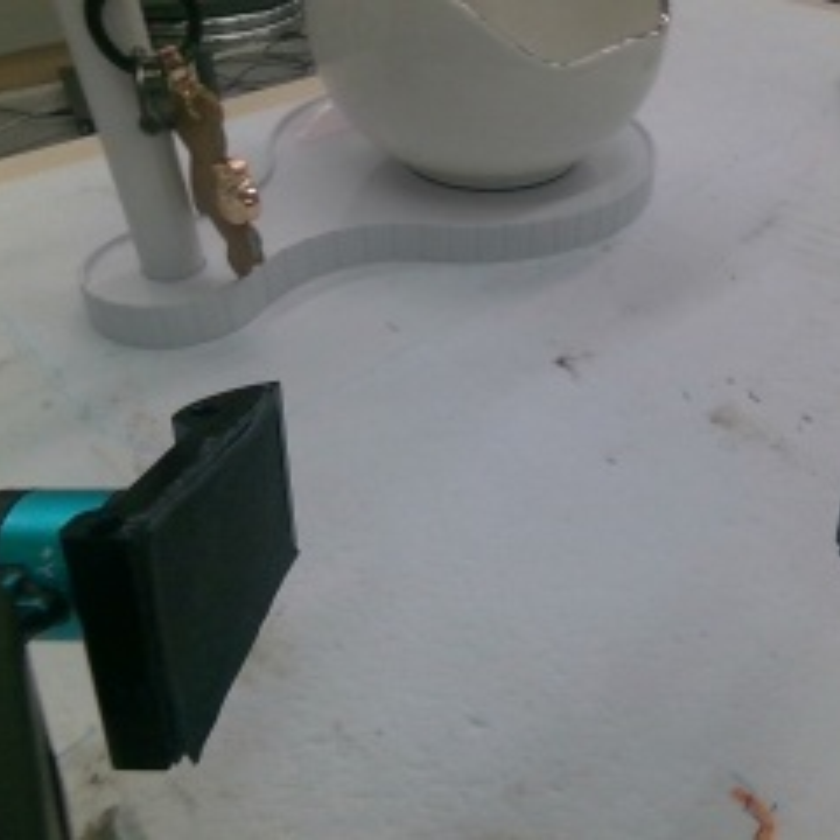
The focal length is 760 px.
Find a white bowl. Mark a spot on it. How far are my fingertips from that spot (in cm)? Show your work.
Where the fingertips would meet: at (565, 470), depth ≈ 11.4 cm
White bowl: at (481, 85), depth ≈ 24.7 cm
Forward = object depth - fingertip depth = 24.7 - 11.4 = 13.3 cm
Right of the fingertips ≈ -1.6 cm
Down from the fingertips ≈ -11.6 cm
Total distance = √(forward² + right² + down²) = √(13.3² + (-1.6)² + (-11.6)²) = 17.7 cm
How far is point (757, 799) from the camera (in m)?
0.14
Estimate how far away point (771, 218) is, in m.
0.33
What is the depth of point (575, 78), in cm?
25.3
